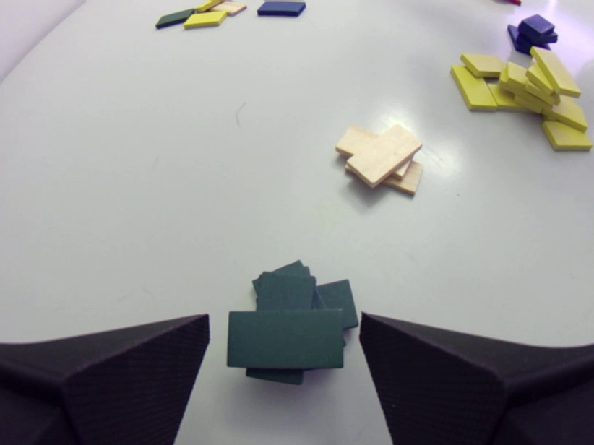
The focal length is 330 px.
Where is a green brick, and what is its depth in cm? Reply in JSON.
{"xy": [278, 338], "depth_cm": 11.8}
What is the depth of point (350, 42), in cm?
22.1
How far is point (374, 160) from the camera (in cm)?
15.9
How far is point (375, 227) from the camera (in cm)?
15.9
